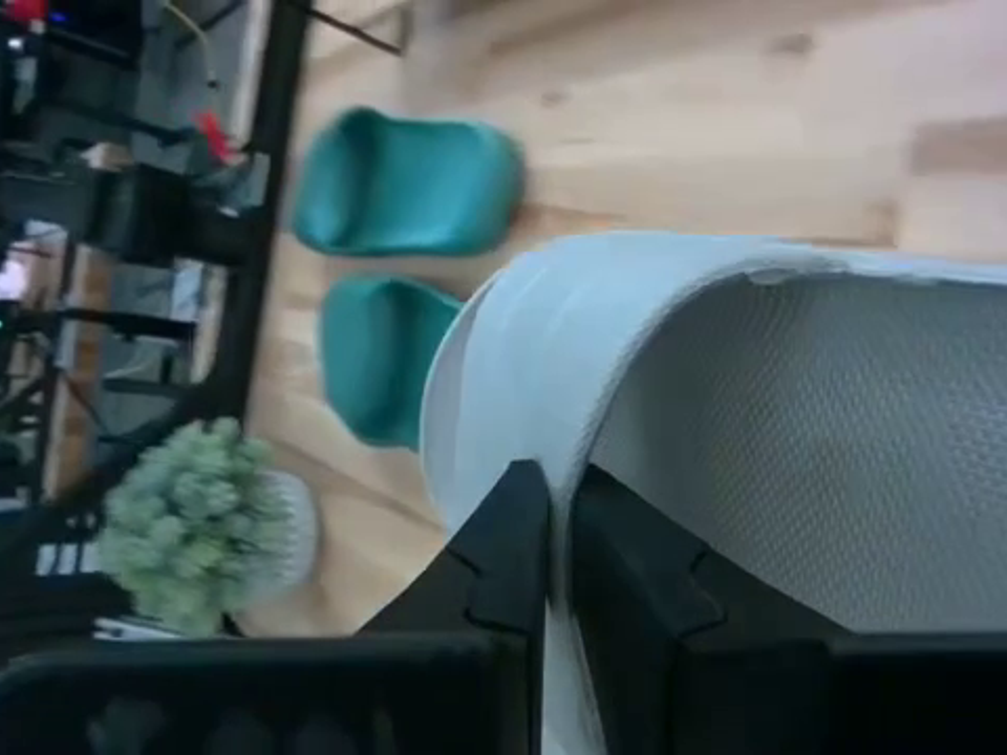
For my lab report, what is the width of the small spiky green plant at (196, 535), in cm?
11.7

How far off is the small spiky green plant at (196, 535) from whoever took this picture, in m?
0.445

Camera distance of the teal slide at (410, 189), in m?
0.462

